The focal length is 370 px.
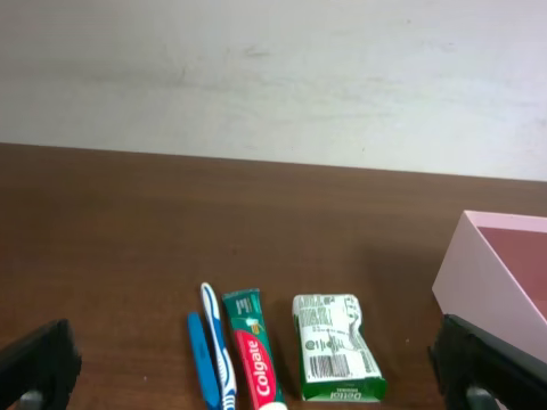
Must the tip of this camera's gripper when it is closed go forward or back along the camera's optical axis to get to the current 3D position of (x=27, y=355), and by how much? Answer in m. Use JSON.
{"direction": "back", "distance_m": 0.022}

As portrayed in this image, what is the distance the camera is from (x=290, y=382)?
10.80 inches

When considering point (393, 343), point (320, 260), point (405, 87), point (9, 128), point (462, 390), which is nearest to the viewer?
point (462, 390)

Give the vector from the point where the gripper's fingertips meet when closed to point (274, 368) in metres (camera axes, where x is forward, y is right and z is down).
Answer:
(0.171, 0.005, 0.084)

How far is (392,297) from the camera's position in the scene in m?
0.362

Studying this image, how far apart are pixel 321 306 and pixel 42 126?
1.906 feet

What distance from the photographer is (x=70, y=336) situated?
3.59 inches

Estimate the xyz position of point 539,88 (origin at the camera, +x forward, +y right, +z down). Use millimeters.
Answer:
(565, 398, -175)

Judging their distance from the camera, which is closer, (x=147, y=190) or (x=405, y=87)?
(x=147, y=190)

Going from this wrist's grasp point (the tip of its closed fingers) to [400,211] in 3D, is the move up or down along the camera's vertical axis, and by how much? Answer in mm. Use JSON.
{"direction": "up", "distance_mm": 25}

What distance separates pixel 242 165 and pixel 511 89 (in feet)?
1.400

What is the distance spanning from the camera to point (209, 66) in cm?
56.3

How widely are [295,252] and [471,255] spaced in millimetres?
174

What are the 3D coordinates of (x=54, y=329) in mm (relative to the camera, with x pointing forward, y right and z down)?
(84, -51, 29)

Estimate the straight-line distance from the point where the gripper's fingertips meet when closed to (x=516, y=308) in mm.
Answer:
228

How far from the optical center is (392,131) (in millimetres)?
606

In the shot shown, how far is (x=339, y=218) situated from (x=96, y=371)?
327 millimetres

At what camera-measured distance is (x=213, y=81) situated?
574 millimetres

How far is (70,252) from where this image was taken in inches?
15.09

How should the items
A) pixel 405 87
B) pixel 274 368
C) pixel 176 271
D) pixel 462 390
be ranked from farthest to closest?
pixel 405 87 > pixel 176 271 > pixel 274 368 > pixel 462 390

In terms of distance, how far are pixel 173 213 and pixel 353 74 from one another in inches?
13.29

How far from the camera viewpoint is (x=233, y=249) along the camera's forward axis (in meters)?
0.409

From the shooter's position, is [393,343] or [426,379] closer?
[426,379]

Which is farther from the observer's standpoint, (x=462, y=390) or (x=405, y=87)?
(x=405, y=87)

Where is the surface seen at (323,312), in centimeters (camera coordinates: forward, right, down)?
(29.7, 3.9, 8.6)

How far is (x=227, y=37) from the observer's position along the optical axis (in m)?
0.542

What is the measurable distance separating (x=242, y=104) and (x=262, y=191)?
0.157 meters
